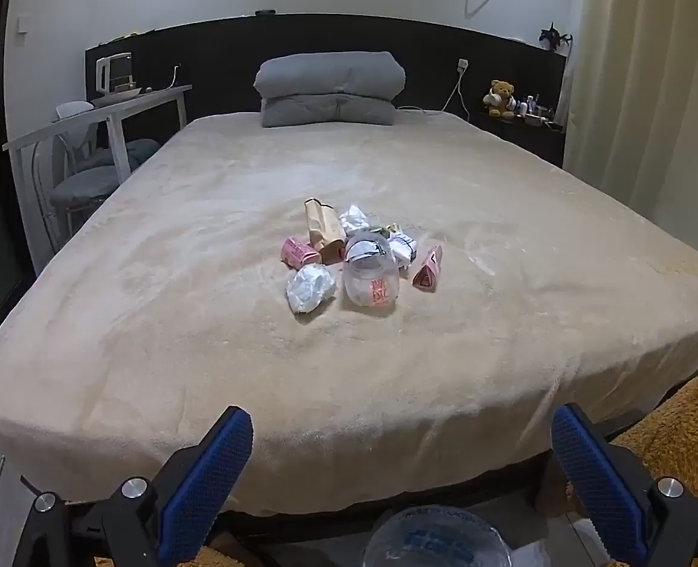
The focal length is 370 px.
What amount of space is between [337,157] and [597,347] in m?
0.83

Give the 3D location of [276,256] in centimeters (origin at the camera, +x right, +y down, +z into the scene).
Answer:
(-10.5, -3.9, 53.8)

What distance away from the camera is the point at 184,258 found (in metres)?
0.52

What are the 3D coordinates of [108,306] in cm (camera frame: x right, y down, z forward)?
(-31.4, 2.3, 41.2)

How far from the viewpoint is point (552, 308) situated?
0.45m

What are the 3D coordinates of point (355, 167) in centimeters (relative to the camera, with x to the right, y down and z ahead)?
(1.1, -29.9, 93.5)

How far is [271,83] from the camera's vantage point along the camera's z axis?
1.48 metres

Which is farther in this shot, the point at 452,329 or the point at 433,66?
the point at 433,66

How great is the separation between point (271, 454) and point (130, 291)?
0.29 m

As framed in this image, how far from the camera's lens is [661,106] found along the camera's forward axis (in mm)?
1114

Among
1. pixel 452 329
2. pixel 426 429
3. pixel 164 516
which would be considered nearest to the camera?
pixel 164 516

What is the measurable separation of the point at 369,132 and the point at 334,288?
112.5 centimetres

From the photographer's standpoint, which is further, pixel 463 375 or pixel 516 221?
pixel 516 221

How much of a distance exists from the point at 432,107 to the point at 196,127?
1.32 meters

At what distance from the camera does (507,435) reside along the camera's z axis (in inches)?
15.75

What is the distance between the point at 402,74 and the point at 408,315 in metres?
1.50

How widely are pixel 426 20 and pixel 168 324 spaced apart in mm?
2212

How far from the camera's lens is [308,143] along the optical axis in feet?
3.95

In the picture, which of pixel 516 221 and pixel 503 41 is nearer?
pixel 516 221

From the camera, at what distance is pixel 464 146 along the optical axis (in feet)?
4.14

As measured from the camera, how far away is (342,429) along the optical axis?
1.125 ft

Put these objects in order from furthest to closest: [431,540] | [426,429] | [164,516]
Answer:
1. [431,540]
2. [426,429]
3. [164,516]

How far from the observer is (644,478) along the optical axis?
2.32 inches
